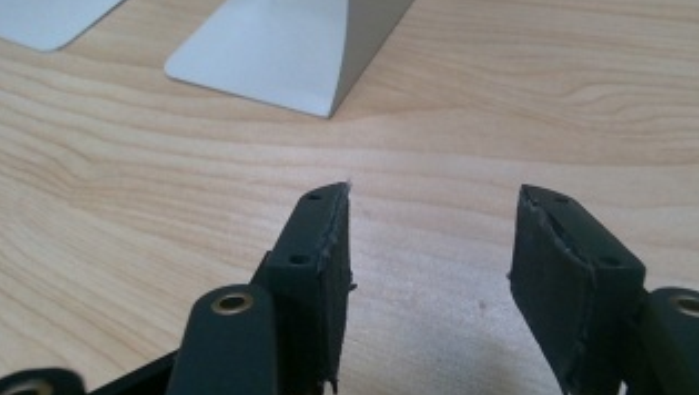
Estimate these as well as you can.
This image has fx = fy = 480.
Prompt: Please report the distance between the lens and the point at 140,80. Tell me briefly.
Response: Roughly 21.5 cm from the viewpoint.

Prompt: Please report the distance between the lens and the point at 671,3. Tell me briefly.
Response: Roughly 19.1 cm from the viewpoint.

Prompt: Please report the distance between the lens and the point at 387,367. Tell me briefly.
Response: Roughly 12.5 cm from the viewpoint.

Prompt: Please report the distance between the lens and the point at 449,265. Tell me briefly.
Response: Roughly 13.9 cm from the viewpoint.

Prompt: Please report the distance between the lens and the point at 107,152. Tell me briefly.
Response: Roughly 19.2 cm from the viewpoint.

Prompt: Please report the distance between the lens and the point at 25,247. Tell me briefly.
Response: Roughly 17.1 cm from the viewpoint.

